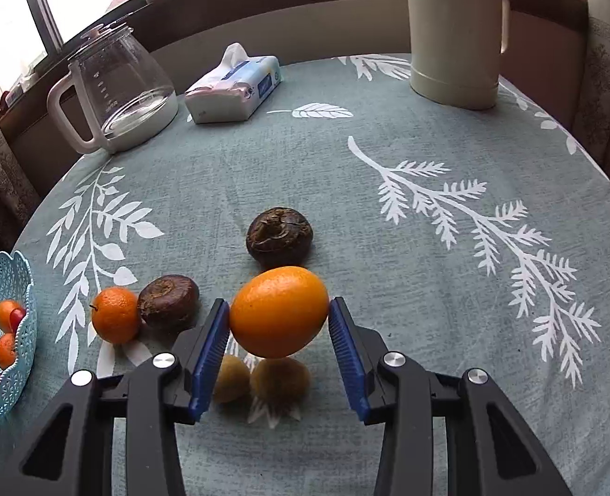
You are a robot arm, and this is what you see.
1. Report the depth value at the teal leaf-print tablecloth at x=422, y=297. Give it in centimeters. Tell me briefly.
Estimated at 15.7cm.
2. Which of the two, the tissue pack at x=233, y=85 or the small tangerine at x=115, y=315, is further from the camera? Tell me briefly.
The tissue pack is further.
3. I want to know how far the big orange at x=280, y=311 is from the camera. Give it in centimeters. Tell me briefly.
Maybe 11.1cm.
4. what depth is the spot at pixel x=365, y=357 at
Give it in centimeters. Tell me briefly.
The spot at pixel x=365, y=357 sits about 8.4cm away.
